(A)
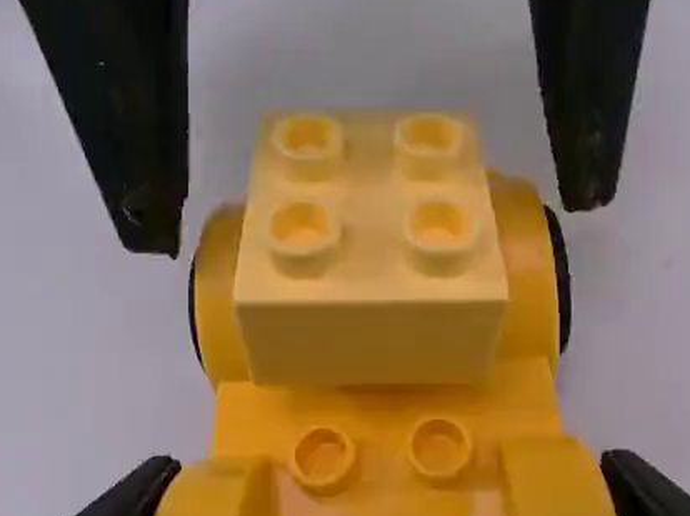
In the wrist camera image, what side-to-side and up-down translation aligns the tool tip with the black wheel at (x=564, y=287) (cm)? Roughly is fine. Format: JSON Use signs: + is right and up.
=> {"right_cm": 3, "up_cm": 2}
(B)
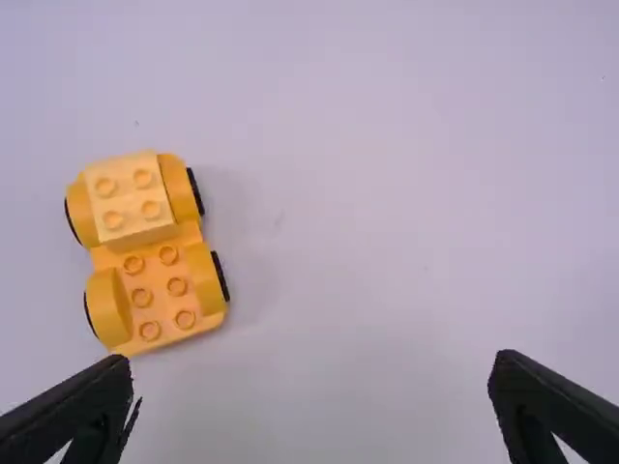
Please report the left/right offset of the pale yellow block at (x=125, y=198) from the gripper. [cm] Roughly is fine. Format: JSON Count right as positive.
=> {"right_cm": -8}
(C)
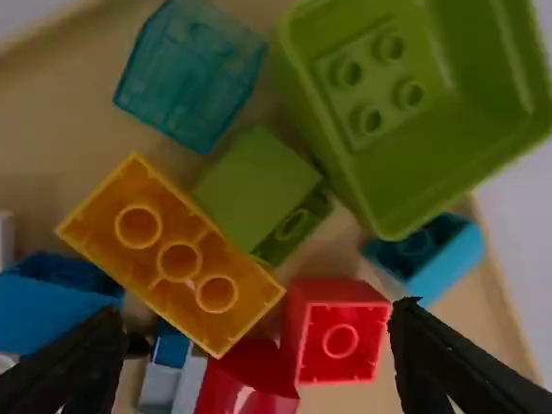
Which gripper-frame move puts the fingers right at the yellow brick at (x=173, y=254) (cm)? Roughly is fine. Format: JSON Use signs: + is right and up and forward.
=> {"right_cm": -3, "up_cm": 0, "forward_cm": 3}
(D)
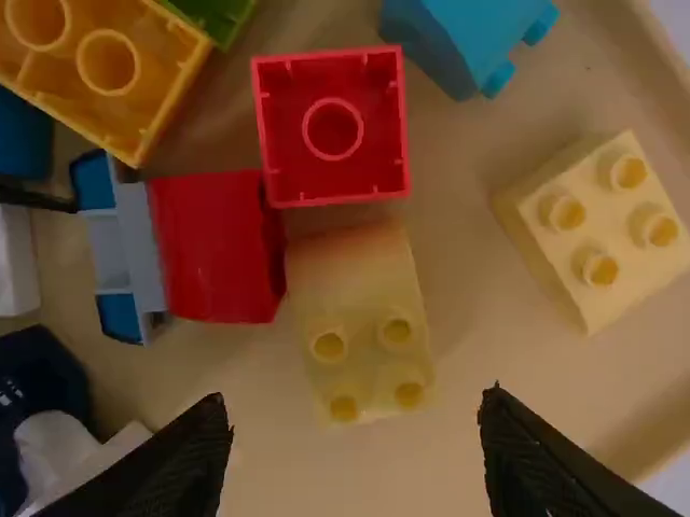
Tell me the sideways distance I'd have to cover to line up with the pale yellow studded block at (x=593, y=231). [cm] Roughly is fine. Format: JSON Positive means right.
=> {"right_cm": 6}
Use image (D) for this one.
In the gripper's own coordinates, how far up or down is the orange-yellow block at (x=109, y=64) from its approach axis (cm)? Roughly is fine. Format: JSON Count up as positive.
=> {"up_cm": 7}
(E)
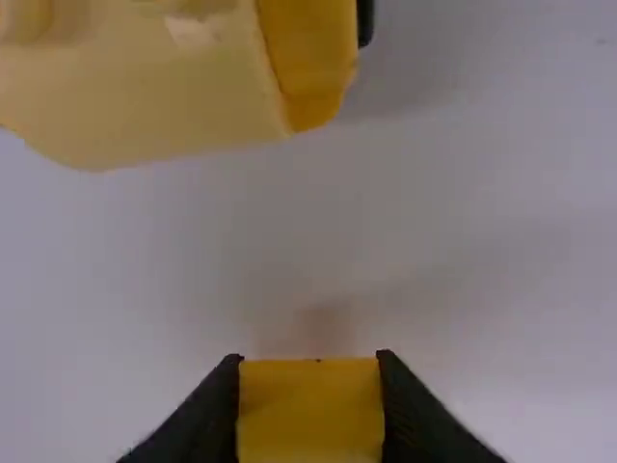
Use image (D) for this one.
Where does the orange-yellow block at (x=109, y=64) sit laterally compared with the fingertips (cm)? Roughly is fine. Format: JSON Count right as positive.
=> {"right_cm": -5}
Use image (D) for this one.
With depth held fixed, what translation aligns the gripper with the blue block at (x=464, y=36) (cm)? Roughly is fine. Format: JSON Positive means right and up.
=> {"right_cm": 2, "up_cm": 8}
